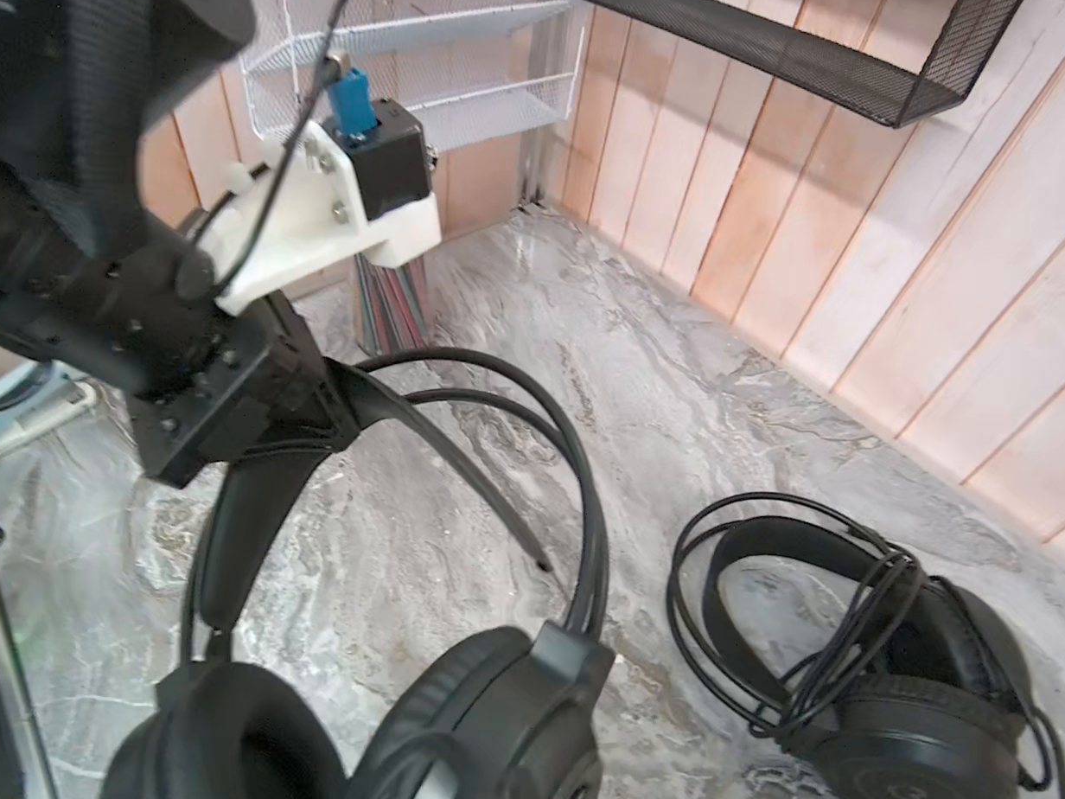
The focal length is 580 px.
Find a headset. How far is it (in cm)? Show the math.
Position in the image: (905, 709)
Opposite edges: (840, 798), (974, 594)
Size in the image = √((974 - 840)² + (798 - 594)²) = 244 px
Physical size ≈ 14.4 cm
Distance from the camera = focal length · physical size / size in the image = 580 · 14.4 / 244 = 34.2 cm
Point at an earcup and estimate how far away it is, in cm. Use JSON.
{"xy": [916, 759], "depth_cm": 30.7}
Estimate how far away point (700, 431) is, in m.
0.56
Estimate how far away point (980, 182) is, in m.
0.48
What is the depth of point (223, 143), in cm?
58.9
